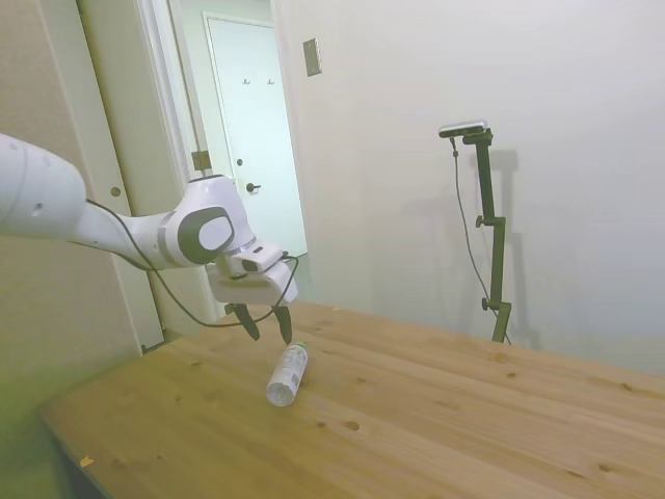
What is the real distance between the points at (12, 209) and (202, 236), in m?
0.247
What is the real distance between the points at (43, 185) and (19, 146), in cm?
4.7
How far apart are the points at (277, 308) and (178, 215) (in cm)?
25.0
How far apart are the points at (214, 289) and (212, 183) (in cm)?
24.5
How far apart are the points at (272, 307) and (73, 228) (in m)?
0.371
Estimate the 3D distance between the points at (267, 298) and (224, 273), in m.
0.090
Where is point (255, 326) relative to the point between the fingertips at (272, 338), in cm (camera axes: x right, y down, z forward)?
-3.9, -2.1, 1.5
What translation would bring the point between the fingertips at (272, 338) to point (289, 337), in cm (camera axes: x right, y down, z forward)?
3.8, -0.9, -3.0
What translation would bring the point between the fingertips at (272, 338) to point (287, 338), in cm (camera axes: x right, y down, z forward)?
3.4, -0.8, -3.6
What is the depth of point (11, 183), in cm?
42.4
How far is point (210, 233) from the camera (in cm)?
65.2
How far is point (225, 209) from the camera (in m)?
0.703
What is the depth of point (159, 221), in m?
0.663
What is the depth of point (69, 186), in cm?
47.4
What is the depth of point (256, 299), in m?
0.783
